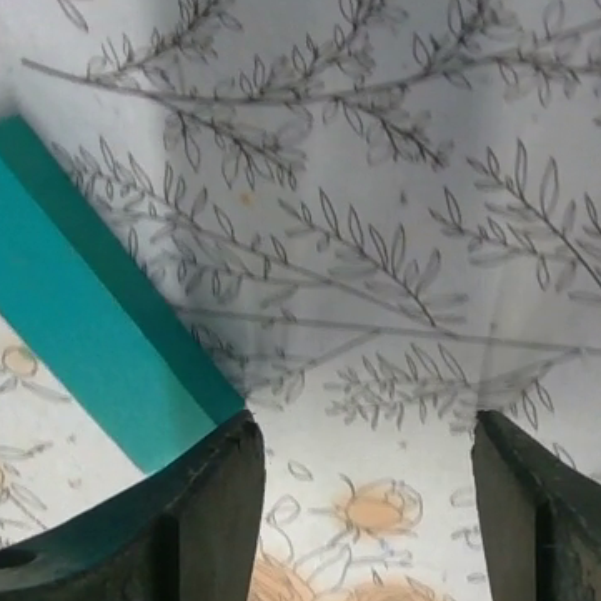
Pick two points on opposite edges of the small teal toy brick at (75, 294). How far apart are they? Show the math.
Actual size ≈ 2.7 cm
Edges: (20, 338), (128, 254)
Size in the image = √((128 - 20)² + (338 - 254)²) = 137 px
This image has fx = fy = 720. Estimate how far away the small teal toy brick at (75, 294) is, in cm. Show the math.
Distance = focal length · actual size / size in the image = 720 · 2.7 / 137 = 14.2 cm
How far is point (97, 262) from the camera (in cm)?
13.7
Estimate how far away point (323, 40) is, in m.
0.120
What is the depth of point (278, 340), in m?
0.152
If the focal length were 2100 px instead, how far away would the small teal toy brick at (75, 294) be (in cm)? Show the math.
Distance = focal length · actual size / size in the image = 2100 · 2.7 / 137 = 41.4 cm
